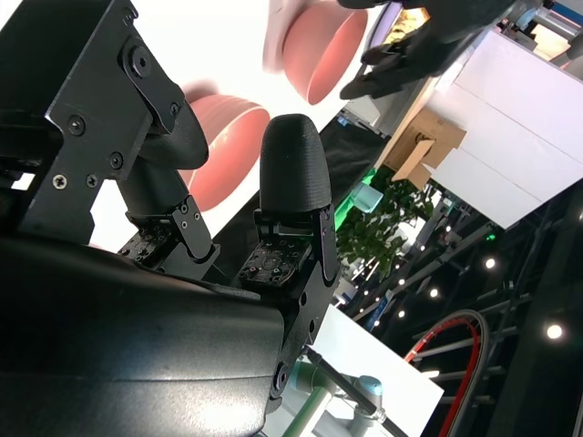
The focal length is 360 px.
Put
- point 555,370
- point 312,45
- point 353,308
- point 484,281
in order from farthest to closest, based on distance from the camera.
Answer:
point 353,308, point 484,281, point 555,370, point 312,45

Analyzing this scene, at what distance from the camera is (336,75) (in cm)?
47.1

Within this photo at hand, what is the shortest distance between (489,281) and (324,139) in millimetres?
3654

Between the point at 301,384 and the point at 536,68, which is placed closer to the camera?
the point at 301,384

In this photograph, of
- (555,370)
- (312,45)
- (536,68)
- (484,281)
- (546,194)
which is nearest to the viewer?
(312,45)

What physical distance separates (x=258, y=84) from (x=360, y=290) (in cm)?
485.5

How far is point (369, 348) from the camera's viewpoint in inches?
76.91

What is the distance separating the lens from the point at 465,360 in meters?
3.792

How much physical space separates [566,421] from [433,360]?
1996mm

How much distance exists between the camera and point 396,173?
220.1 cm

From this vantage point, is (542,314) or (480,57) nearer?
(480,57)

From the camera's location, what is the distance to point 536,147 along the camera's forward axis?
1917 millimetres

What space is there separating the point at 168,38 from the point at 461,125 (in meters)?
2.142

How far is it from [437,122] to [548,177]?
673mm

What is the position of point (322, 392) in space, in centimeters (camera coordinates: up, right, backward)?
(-64.3, 10.7, -134.0)

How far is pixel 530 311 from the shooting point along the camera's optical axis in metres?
3.130

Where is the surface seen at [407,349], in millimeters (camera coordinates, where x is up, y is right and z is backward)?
(-1716, 1517, -4799)

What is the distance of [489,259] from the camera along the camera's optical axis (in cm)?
419.3

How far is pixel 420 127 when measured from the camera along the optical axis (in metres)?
2.108

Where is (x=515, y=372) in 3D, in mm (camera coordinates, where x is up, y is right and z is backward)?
(-1230, 1789, -2879)

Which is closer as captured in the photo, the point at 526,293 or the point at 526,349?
the point at 526,349

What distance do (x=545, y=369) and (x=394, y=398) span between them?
1584mm

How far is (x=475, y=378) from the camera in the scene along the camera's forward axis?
321.2 centimetres
